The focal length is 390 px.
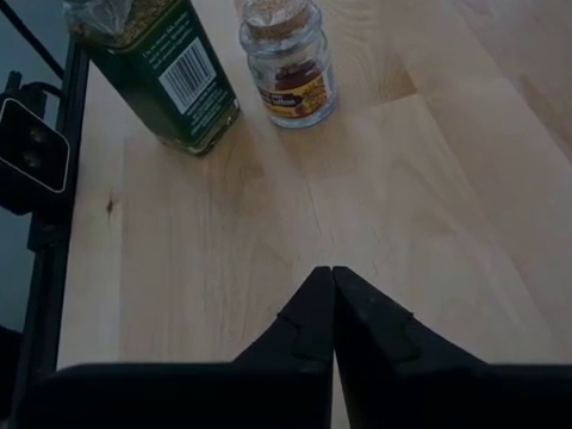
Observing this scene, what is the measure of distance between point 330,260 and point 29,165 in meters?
0.162

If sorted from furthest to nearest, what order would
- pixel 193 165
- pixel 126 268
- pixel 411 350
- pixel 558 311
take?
pixel 193 165 → pixel 126 268 → pixel 558 311 → pixel 411 350

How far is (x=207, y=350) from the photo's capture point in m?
0.165

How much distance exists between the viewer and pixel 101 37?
167 mm

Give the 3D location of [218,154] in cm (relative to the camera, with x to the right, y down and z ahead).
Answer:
(-3.7, -3.4, 21.8)

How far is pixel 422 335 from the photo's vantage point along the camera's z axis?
6.5 centimetres

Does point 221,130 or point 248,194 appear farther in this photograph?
point 221,130

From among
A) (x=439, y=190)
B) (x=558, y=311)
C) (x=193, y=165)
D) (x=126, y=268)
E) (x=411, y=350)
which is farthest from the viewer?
(x=193, y=165)

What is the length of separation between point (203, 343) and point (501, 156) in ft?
0.518

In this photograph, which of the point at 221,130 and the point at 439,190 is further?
the point at 221,130

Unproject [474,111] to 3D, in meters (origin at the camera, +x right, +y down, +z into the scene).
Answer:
(0.094, -0.051, 0.189)

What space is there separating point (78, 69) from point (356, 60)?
21.2cm

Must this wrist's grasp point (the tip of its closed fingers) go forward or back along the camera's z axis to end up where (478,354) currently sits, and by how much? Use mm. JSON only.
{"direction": "forward", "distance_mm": 30}

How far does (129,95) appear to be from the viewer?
204mm

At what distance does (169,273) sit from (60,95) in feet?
0.595

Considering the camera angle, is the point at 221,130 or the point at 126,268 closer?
the point at 126,268

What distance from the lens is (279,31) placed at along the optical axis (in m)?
0.172

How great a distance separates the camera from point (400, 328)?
0.222 ft

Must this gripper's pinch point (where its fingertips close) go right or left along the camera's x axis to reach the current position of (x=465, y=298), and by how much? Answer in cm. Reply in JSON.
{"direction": "right", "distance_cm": 5.7}

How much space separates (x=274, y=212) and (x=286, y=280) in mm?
36

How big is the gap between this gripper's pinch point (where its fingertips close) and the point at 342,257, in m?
0.062

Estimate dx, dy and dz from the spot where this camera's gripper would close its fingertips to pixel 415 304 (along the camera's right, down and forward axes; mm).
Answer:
(39, 17, 44)

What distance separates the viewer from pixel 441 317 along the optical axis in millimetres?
148

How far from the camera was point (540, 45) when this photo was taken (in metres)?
0.198

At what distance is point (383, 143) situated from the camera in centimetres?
19.4

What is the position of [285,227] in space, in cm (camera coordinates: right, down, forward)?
(0.0, 0.6, 18.5)

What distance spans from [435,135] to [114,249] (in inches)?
6.83
